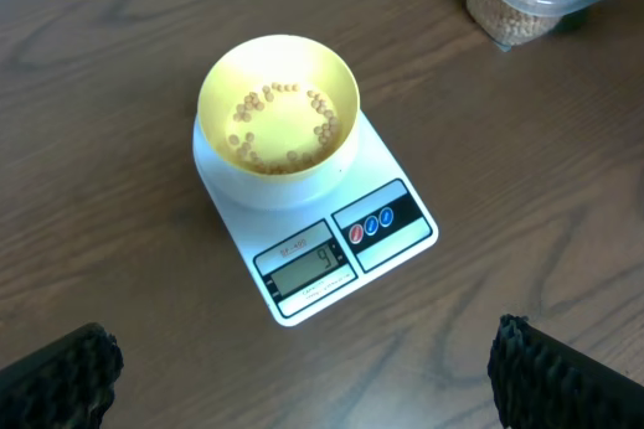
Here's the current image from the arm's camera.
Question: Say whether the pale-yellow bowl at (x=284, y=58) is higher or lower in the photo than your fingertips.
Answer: higher

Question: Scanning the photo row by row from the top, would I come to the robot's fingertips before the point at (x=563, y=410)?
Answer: yes

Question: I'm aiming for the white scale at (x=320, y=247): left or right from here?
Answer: right

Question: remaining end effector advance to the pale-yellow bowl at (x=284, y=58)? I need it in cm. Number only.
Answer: 27.9

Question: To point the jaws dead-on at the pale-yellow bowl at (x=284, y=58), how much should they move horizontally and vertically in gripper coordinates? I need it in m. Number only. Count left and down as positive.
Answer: 0.018, -0.035

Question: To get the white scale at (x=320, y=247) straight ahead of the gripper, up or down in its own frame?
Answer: down

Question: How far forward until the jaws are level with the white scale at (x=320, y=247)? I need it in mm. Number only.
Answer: 208

